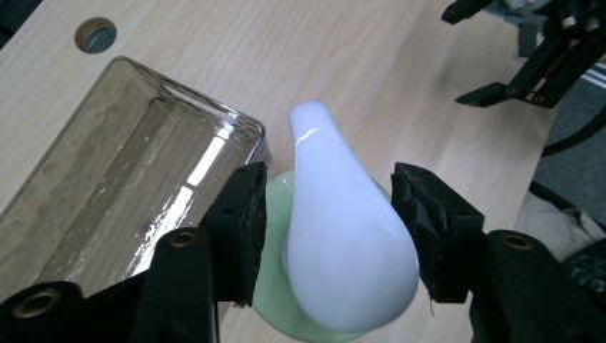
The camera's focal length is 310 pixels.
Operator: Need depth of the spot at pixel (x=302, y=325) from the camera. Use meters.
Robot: About 0.133 meters.
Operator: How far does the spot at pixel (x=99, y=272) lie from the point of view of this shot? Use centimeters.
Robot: About 30.7 centimeters.
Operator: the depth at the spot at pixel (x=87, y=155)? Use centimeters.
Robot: About 29.7 centimeters.
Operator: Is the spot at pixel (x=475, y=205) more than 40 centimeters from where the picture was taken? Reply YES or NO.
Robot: NO.
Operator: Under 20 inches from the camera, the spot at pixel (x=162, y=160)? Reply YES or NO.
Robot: YES.
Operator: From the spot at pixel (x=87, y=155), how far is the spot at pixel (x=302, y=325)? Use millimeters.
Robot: About 276 millimeters.
